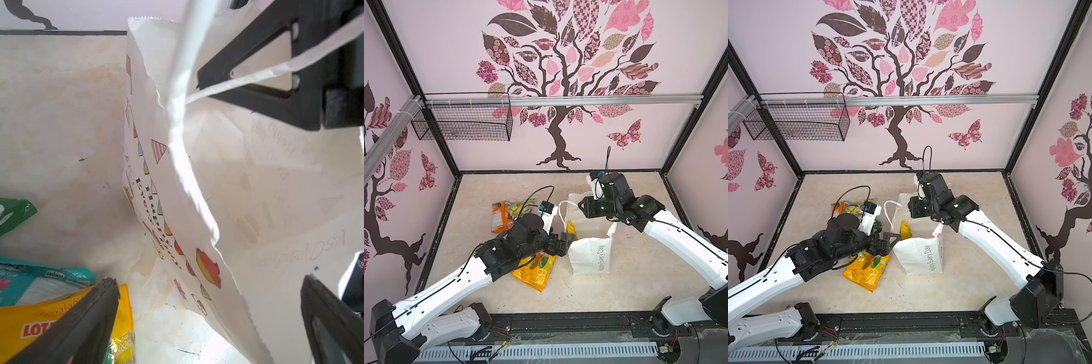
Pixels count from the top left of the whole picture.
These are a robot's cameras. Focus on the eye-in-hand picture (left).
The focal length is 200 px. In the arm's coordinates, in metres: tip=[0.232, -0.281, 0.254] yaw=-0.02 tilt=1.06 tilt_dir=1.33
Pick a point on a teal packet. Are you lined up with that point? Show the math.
Teal packet: at (17, 280)
Going straight down, the gripper lands at: (142, 303)
Error right in the picture ≈ -0.144 m
Error up in the picture ≈ 0.021 m
Picture right, in the arm's axes = (cos(yaw), sin(yaw)) = (cos(-0.02), sin(-0.02)) = (1.000, -0.020)
Picture up, in the arm's axes = (-sin(yaw), cos(yaw)) = (0.020, 1.000)
Move = error right × picture right + error up × picture up = -0.144 × (1.000, -0.020) + 0.021 × (0.020, 1.000) = (-0.144, 0.024) m
Target = tip + move = (0.232, -0.281) + (-0.144, 0.024) = (0.088, -0.257) m
Distance to move = √((-0.144)² + 0.024²) = 0.146 m
Lined up (within 0.02 m)? 0.146 ≥ 0.02, so no
